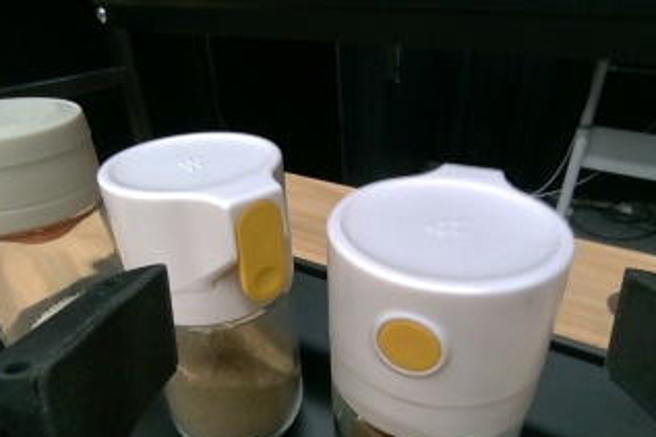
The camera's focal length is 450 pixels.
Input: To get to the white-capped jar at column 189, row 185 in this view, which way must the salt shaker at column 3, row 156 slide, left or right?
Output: Right.
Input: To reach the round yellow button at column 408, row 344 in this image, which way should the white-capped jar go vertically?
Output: Down.
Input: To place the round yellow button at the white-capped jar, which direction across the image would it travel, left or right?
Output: Left.
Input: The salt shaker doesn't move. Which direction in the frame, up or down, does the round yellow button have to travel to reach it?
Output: Up.
